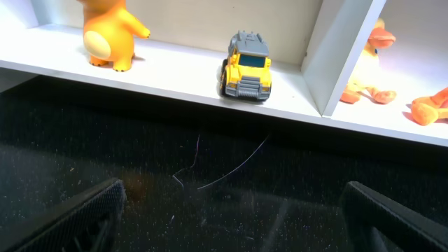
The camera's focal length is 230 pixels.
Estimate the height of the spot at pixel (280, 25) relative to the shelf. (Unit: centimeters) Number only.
6.4
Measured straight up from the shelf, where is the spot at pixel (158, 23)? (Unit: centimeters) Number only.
3.2
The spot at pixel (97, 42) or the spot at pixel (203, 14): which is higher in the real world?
spot at pixel (203, 14)
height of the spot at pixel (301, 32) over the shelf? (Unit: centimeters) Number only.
5.9
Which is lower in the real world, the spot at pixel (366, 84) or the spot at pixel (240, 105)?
spot at pixel (240, 105)
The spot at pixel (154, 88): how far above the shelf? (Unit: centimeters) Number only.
0.0
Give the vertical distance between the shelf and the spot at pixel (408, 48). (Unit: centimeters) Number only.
6.6
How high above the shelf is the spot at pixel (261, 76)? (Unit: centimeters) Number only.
4.0
